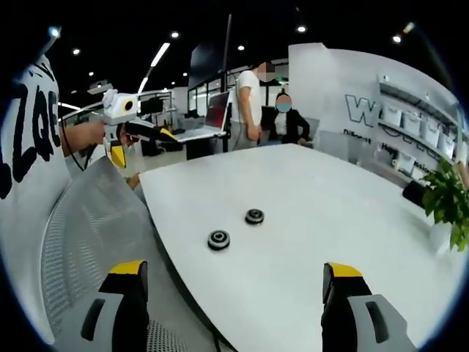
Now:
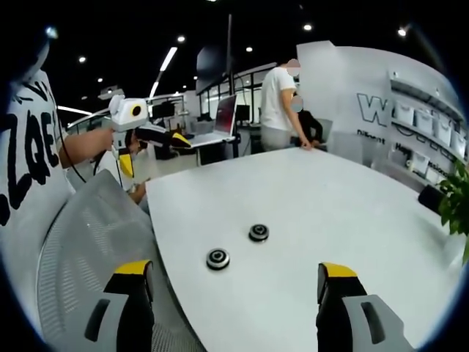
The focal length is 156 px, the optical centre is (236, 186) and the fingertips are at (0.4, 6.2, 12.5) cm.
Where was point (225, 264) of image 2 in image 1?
[226, 244]
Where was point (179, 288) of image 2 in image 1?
[181, 268]
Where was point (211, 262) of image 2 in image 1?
[212, 242]
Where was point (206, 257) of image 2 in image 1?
[207, 237]
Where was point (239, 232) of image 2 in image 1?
[236, 217]
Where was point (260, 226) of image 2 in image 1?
[256, 210]
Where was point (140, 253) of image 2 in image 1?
[138, 238]
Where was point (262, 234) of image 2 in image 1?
[258, 217]
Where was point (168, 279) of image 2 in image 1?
[169, 259]
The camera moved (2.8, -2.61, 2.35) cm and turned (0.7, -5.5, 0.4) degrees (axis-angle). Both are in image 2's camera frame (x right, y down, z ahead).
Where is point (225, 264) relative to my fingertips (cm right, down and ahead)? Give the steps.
In image 1: (226, 244)
Lens distortion: too large to triangulate
Estimated depth ≈ 24.5 cm
Right of the camera ≈ -1.8 cm
Down from the camera ≈ 13.4 cm
From the fingertips = (right, down, depth) − fingertips = (-1.8, 13.4, 24.5) − (0.4, 6.2, 12.5) = (-2.2, 7.2, 12.0) cm
Between the fingers? no
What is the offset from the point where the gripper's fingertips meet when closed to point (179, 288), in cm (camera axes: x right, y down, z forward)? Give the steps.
In image 1: (181, 268)
Lens distortion: too large to triangulate
Estimated depth ≈ 20.9 cm
Right of the camera ≈ -9.6 cm
Down from the camera ≈ 17.1 cm
From the fingertips = (right, down, depth) − fingertips = (-9.6, 17.1, 20.9) − (0.4, 6.2, 12.5) = (-10.0, 10.9, 8.4) cm
Between the fingers? no
